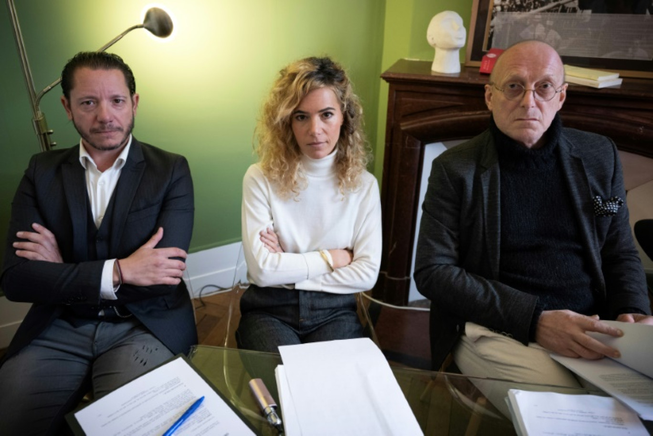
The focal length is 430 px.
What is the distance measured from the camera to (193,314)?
152 centimetres

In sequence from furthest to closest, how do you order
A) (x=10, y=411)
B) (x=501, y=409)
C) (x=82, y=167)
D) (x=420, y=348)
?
(x=420, y=348) > (x=82, y=167) > (x=10, y=411) > (x=501, y=409)

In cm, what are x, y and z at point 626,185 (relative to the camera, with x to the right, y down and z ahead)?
(134, -14, 193)

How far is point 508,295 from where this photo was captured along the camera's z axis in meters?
1.24

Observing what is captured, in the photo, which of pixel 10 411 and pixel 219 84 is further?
pixel 219 84

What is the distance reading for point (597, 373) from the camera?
102cm

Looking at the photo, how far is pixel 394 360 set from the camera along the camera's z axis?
79.1 inches

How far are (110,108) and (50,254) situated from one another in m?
0.49

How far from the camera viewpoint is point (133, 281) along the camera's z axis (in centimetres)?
129

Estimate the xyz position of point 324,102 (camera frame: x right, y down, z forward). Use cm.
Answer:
(-1, -37, 139)

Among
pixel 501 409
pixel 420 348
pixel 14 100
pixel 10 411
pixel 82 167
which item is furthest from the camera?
pixel 420 348

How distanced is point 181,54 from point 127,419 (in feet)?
5.42

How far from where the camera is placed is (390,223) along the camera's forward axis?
2225 mm

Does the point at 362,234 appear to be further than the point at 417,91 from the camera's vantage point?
No

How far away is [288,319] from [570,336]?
0.80 m

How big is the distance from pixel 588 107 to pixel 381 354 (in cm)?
138

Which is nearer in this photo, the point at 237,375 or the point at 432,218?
the point at 237,375

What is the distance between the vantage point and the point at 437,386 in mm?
1009

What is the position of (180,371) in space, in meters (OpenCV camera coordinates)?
(-0.32, 0.33, 0.94)

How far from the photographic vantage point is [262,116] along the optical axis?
1.57 metres

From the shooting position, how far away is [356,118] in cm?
154

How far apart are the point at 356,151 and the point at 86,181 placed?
2.97ft

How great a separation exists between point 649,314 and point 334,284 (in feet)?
3.08
